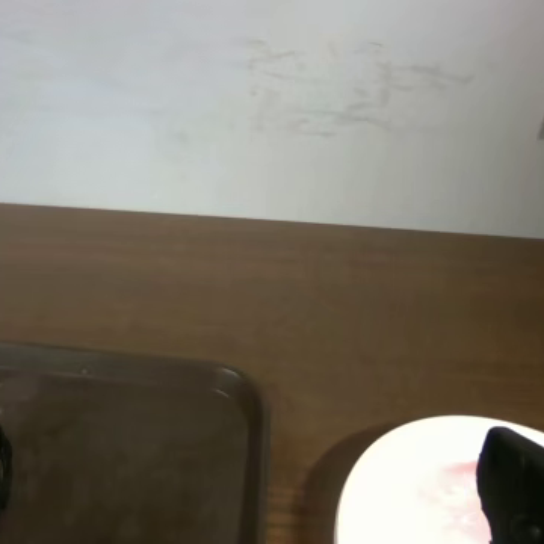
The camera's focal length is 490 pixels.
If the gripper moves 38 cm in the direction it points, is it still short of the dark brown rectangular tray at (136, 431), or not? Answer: no
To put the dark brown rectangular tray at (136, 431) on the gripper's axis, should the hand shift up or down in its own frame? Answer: down
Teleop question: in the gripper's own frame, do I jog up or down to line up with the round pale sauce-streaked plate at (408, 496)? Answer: down
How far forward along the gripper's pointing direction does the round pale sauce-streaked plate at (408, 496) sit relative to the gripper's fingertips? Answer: 12.8 cm
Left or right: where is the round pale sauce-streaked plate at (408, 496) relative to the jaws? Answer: right
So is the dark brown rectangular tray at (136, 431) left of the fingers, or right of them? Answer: left
